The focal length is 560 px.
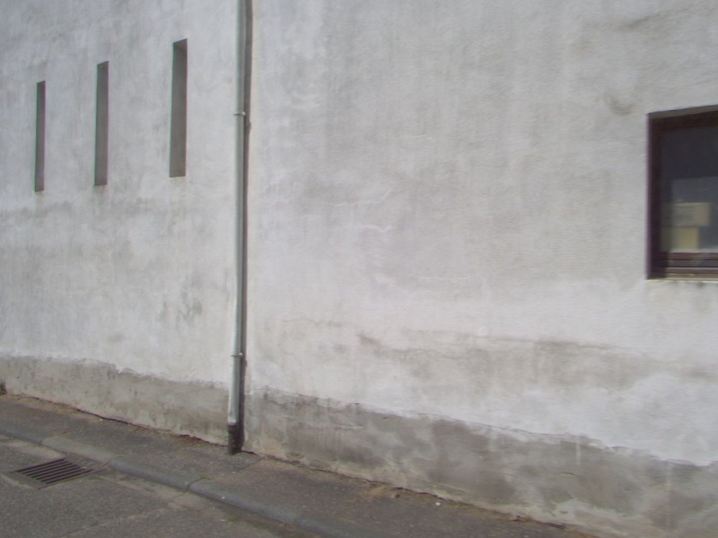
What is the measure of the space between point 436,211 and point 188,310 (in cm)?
264

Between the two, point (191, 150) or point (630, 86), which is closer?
point (630, 86)

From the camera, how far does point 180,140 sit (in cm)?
544

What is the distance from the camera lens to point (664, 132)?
10.1 feet

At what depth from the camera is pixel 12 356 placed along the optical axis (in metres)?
7.01

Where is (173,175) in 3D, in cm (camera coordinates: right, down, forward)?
(-174, -84, 535)

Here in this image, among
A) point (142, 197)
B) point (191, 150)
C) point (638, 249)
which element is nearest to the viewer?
point (638, 249)

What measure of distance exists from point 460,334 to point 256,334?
1.84 m

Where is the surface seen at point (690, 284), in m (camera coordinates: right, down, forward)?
(1.77, 0.08, 2.88)

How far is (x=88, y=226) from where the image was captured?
6.14 meters

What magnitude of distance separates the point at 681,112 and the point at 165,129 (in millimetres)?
4358

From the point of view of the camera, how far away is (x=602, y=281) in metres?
3.13

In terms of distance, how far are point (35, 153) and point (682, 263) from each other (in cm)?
687

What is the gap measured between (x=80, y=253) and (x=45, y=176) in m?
1.27

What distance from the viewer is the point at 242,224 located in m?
4.74

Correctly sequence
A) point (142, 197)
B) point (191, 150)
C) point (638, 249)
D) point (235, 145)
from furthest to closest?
point (142, 197) > point (191, 150) > point (235, 145) > point (638, 249)

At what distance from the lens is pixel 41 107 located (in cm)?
679

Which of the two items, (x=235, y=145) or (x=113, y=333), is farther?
(x=113, y=333)

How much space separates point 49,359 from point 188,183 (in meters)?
2.87

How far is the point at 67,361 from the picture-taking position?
20.7 ft

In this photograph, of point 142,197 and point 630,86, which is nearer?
point 630,86

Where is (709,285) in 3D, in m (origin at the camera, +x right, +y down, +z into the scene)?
(1.84, 0.08, 2.83)

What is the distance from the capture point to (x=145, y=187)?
5596mm
